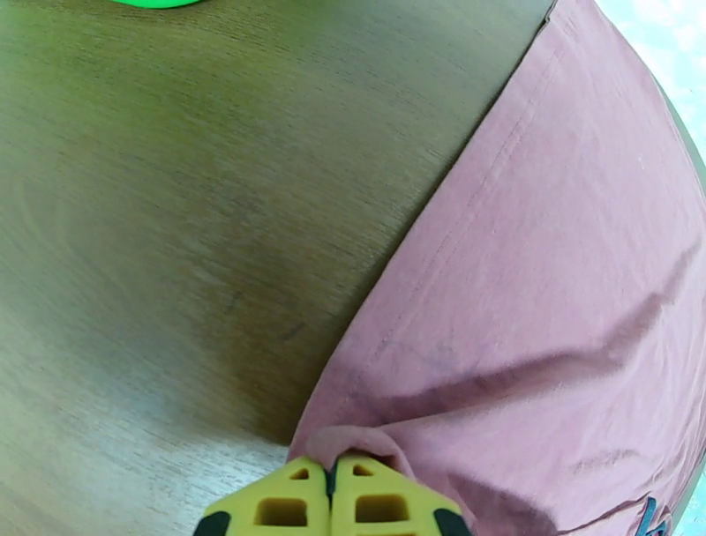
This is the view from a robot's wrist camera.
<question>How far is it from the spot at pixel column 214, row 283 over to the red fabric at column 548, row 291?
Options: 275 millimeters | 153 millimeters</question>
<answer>153 millimeters</answer>
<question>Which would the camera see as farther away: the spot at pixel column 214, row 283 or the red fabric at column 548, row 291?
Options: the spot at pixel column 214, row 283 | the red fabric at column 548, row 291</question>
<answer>the red fabric at column 548, row 291</answer>
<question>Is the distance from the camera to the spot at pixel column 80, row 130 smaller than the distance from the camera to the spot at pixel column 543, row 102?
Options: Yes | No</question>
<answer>Yes</answer>
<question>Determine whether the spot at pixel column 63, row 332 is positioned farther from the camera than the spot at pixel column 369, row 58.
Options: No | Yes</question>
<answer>No</answer>
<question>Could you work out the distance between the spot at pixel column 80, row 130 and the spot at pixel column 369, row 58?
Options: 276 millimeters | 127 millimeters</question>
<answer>127 millimeters</answer>
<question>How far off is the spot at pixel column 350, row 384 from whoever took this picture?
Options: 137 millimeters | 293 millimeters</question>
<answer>137 millimeters</answer>
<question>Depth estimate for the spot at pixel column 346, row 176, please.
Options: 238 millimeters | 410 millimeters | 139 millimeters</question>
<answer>139 millimeters</answer>
